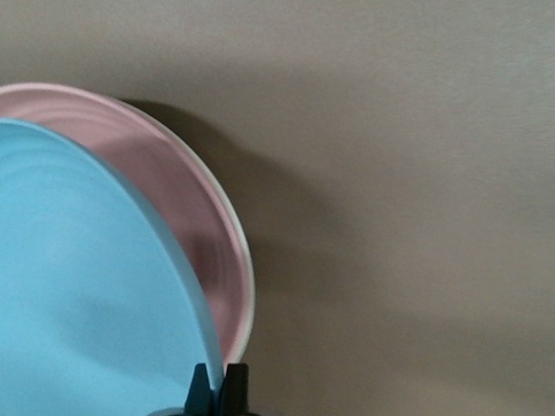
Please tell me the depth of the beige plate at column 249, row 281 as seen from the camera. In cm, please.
21.3 cm.
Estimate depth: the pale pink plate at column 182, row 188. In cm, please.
21.6 cm.
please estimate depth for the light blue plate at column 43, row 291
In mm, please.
193 mm.
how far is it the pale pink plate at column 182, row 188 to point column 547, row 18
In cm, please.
17.1 cm.
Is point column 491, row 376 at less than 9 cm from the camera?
No.
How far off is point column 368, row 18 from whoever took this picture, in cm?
20.2 cm.
